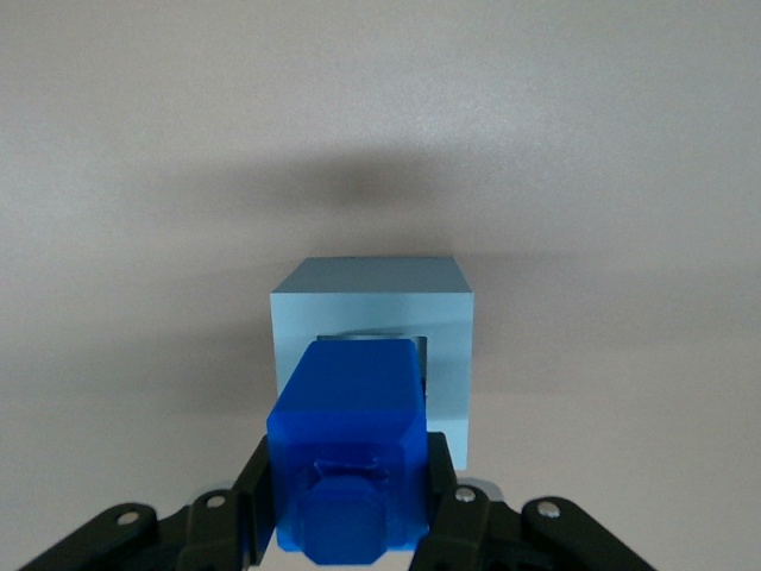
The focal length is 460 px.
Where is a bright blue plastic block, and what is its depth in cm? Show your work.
Location: (347, 439)
Opposite edges: (270, 454), (426, 449)
Size in pixels = sqrt((426 - 270)^2 + (454 - 449)^2) = 156 px
Physical size ≈ 4.5 cm
Depth = focal length * physical size / size in pixels = 460 * 4.5 / 156 = 13.3 cm
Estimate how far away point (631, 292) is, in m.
0.279
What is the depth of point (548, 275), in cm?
27.8
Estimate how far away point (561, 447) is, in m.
0.306
